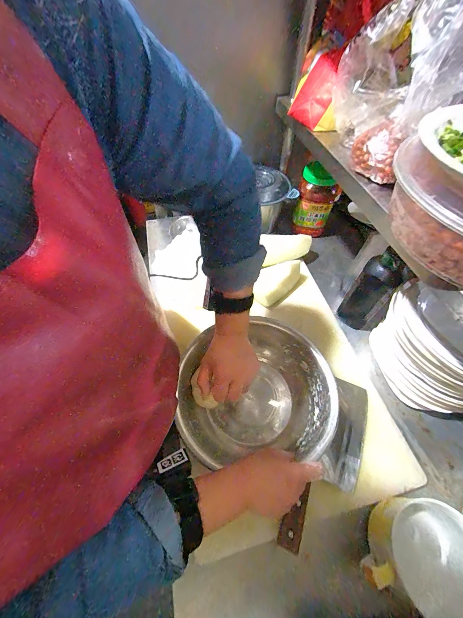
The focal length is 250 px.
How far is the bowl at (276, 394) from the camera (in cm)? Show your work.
Edge pixels: (177, 393), (338, 393)
Physical span: about 29.9 cm
Apparent span = 338 - 177 = 161 px
Distance = focal length * physical span / apparent span = 250 * 29.9 / 161 = 46.4 cm
